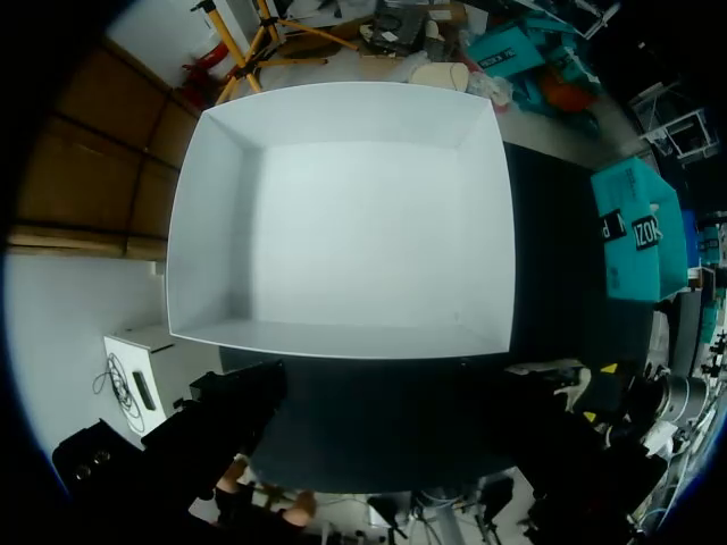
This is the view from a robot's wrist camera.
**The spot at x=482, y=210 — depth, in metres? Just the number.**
0.267

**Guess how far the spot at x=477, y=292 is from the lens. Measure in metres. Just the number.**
0.285

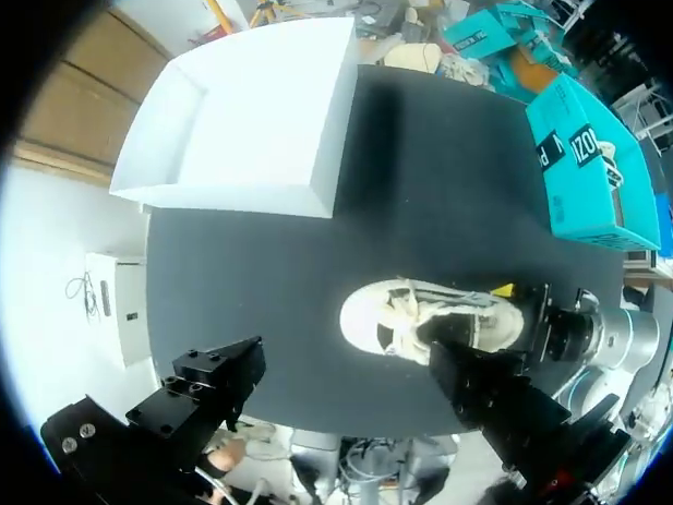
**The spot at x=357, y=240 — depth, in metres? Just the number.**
0.323

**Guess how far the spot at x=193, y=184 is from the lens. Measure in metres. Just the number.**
0.204

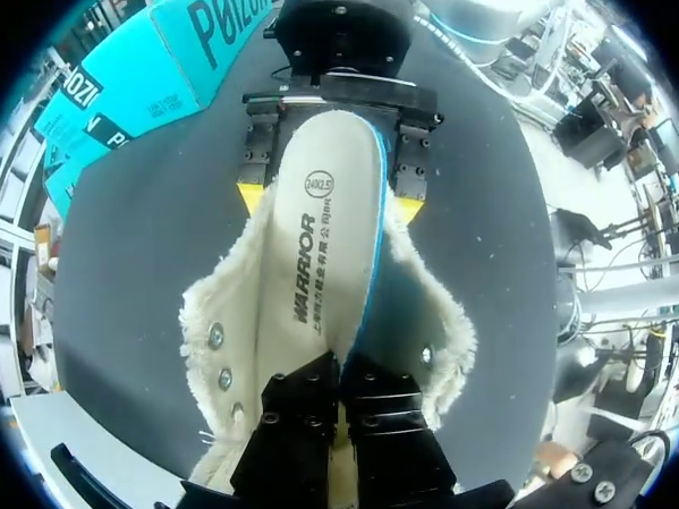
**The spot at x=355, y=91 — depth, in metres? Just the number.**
0.122

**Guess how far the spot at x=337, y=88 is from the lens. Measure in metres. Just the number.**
0.122

